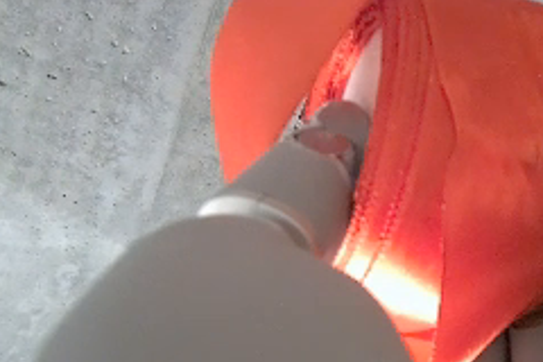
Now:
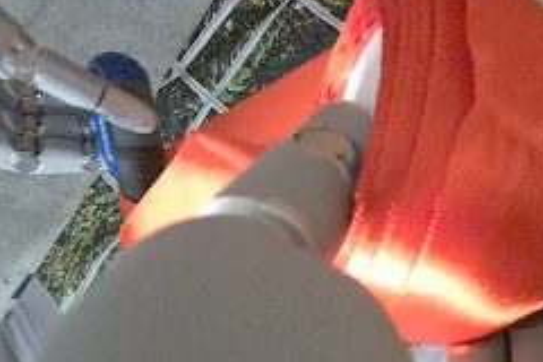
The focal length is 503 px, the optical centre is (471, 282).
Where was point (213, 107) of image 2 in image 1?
hidden
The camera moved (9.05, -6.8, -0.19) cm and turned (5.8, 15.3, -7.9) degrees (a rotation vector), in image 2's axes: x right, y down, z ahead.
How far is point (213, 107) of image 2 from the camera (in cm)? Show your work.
Same point in image 1: hidden, so can't triangulate
Estimated depth ≈ 77.7 cm
